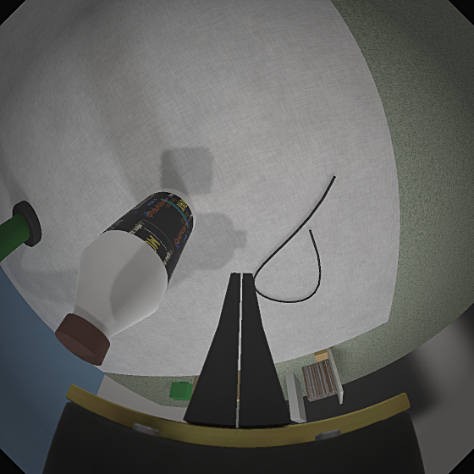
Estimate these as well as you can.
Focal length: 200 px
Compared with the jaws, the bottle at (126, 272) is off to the left.
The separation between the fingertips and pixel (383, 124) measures 239 millimetres.
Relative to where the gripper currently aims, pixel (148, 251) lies 58 millimetres to the left and 2 millimetres up.
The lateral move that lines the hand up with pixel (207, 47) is 36 millimetres to the left.
